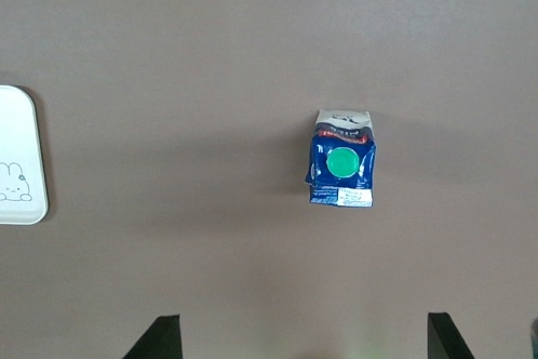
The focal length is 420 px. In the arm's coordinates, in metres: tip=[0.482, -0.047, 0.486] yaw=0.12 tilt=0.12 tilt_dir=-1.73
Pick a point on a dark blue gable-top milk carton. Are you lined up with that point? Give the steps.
Dark blue gable-top milk carton: at (343, 147)
Spot straight below the gripper: (327, 161)
Gap right in the image ~ 0.017 m
Gap up in the image ~ 0.014 m
Image right, in the arm's axes = (cos(yaw), sin(yaw)) = (cos(0.12), sin(0.12)) = (0.993, 0.120)
Image up, in the arm's axes = (-sin(yaw), cos(yaw)) = (-0.120, 0.993)
Move = gap right * image right + gap up * image up = 0.017 * (0.993, 0.120) + 0.014 * (-0.120, 0.993) = (0.015, 0.016) m
New position = tip + move = (0.482, -0.047) + (0.015, 0.016) = (0.497, -0.031) m
Distance to move = sqrt(0.015**2 + 0.016**2) = 0.022 m
Lined up (within 0.02 m)? 0.022 >= 0.02, so no
